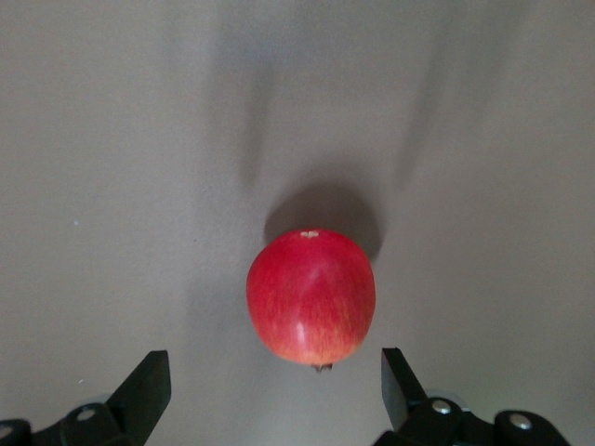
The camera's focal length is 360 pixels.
Query: Please say distance from gripper finger tip until the red fruit.
[A] 1.6 inches [B] 0.7 inches [C] 1.1 inches
Result: [A]
